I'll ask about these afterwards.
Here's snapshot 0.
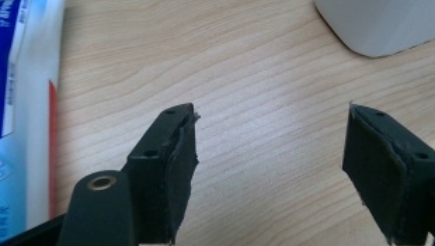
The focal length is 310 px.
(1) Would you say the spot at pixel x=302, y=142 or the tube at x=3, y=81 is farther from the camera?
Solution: The spot at pixel x=302, y=142.
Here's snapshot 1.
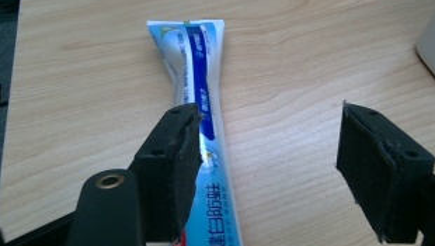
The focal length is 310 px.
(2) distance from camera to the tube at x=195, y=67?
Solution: About 186 millimetres.
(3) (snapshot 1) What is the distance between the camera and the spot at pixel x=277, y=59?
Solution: About 237 millimetres.
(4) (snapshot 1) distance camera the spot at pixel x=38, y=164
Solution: About 204 millimetres.
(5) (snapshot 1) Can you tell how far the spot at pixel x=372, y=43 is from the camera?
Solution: About 243 millimetres.
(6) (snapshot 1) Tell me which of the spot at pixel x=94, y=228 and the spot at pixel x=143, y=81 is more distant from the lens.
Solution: The spot at pixel x=143, y=81.
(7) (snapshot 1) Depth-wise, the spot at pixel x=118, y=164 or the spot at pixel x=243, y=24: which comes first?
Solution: The spot at pixel x=118, y=164.
